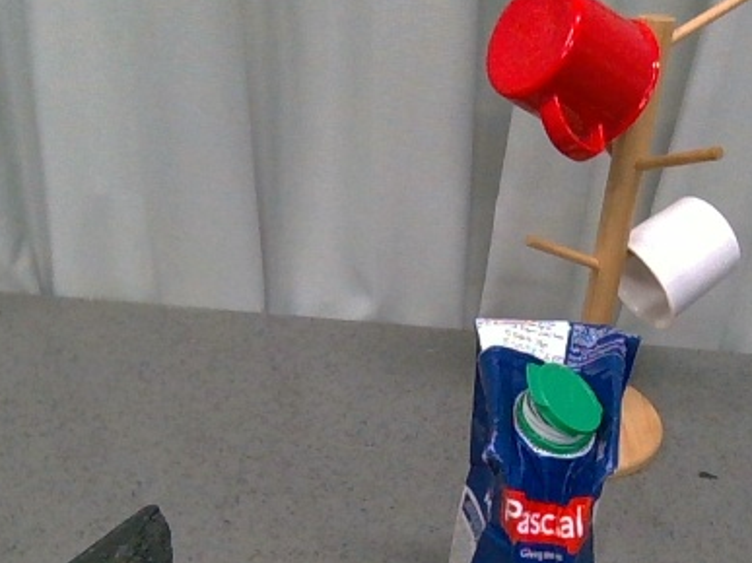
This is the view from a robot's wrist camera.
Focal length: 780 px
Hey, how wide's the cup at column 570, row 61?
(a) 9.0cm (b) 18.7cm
(a)
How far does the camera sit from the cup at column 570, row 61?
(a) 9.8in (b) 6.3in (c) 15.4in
(c)
